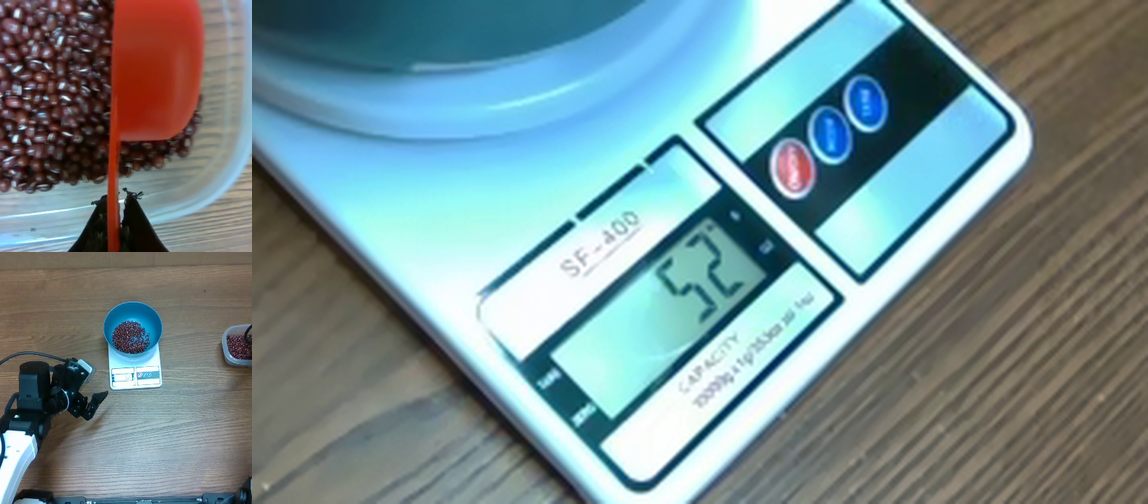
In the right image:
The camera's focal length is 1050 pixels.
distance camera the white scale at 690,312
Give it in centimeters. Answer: 23 cm
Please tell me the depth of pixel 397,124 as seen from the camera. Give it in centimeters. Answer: 23 cm
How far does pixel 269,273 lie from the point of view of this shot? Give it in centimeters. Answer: 24 cm
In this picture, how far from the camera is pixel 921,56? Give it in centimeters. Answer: 28 cm
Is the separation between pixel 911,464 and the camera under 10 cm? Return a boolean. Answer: false
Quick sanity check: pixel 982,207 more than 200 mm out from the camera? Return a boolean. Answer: true
